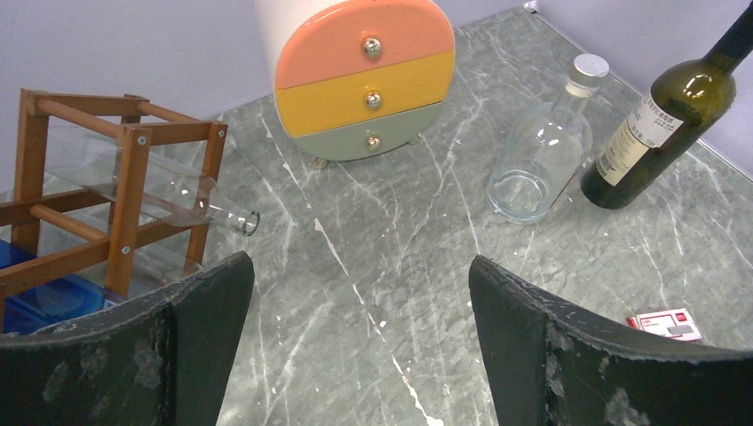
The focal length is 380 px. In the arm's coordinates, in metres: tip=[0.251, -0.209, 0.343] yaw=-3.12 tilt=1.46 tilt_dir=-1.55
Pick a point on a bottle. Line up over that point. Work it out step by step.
Bottle: pixel (685, 101)
Where the gripper would land: (364, 392)
Offset right in the picture ≈ 0.326 m
Offset up in the picture ≈ 0.248 m
Picture right, in the arm's axes = (cos(yaw), sin(yaw)) = (cos(-3.12), sin(-3.12)) = (-1.000, -0.022)
Picture up, in the arm's axes = (-sin(yaw), cos(yaw)) = (0.022, -1.000)
Move = offset right × picture right + offset up × picture up = 0.326 × (-1.000, -0.022) + 0.248 × (0.022, -1.000) = (-0.321, -0.255) m
New position = tip + move = (0.251, -0.209) + (-0.321, -0.255) = (-0.070, -0.464) m
Length of the move = √((-0.321)² + (-0.255)²) = 0.410 m
Lined up already (within 0.02 m)? 0.410 ≥ 0.02, so no
